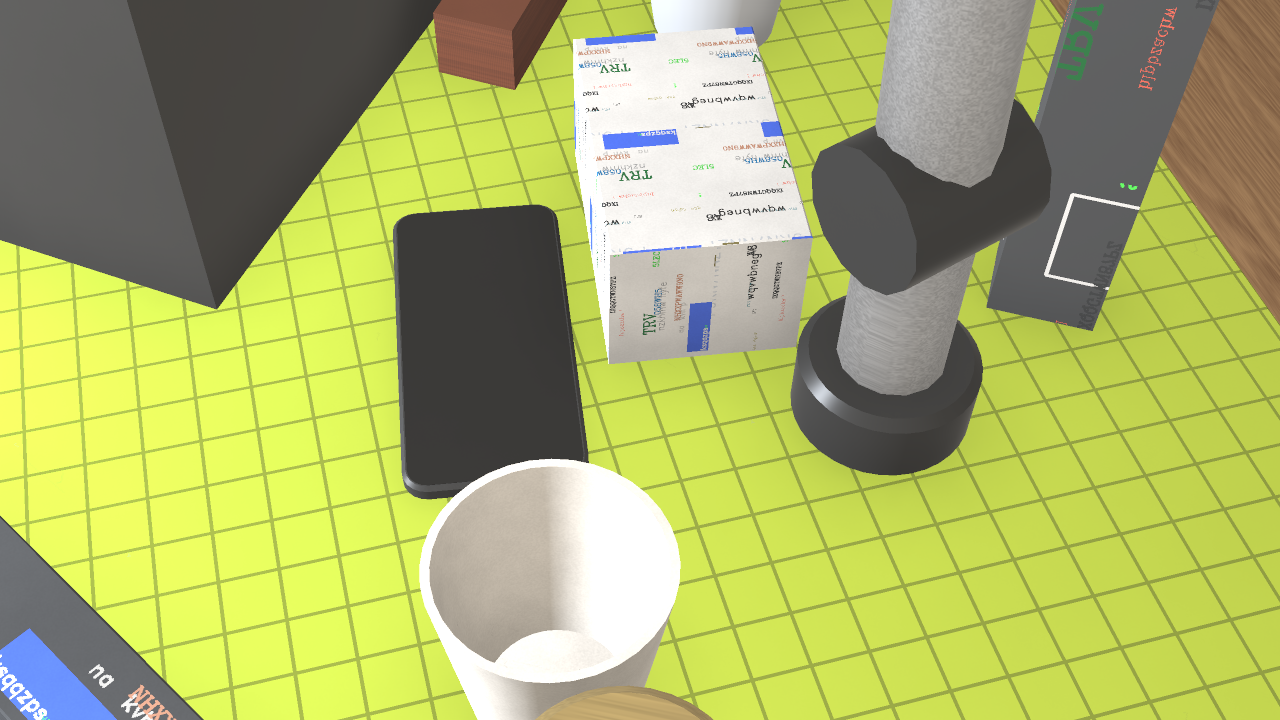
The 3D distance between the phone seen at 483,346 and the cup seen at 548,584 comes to 13.0 cm.
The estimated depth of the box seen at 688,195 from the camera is 60.0 cm.
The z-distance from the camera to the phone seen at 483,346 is 62.6 cm.
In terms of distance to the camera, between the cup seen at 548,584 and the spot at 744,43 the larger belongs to the spot at 744,43.
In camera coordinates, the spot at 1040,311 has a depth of 64.7 cm.
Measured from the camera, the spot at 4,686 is 49.9 cm away.
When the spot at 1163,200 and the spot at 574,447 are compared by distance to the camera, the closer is the spot at 574,447.
